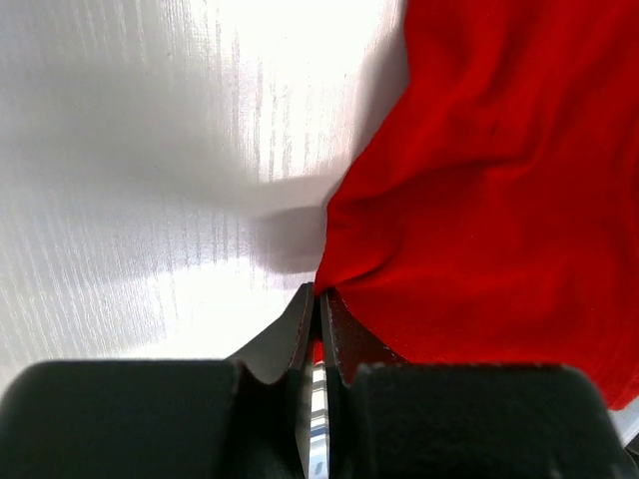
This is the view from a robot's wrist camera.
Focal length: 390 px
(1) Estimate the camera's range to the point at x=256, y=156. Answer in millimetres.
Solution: ~144 mm.
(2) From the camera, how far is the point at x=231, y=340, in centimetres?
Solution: ~19.2 cm.
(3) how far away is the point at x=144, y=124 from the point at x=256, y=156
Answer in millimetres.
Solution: ~38 mm.
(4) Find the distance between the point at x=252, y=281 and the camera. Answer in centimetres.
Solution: ~17.6 cm.
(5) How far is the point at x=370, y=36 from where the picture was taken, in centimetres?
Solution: ~13.4 cm.
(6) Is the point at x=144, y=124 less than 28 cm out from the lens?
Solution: Yes.
